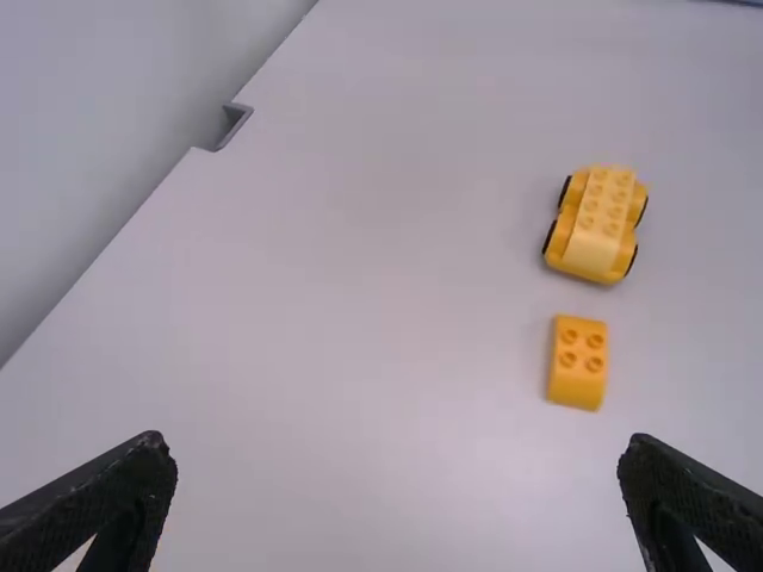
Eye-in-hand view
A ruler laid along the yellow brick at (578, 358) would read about 2.3 in.
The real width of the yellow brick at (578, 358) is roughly 1.3 in.
